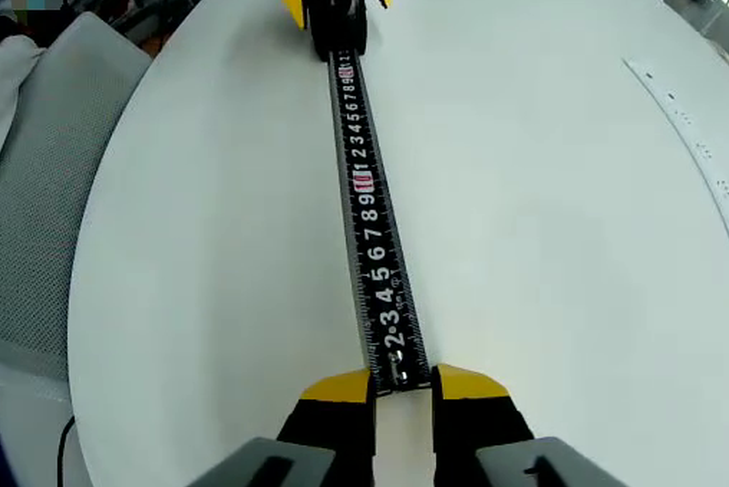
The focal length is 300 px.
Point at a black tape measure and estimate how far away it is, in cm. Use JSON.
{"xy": [388, 316], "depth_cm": 12.4}
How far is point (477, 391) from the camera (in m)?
0.083
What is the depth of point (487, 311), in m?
0.139
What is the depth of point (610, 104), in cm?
20.4
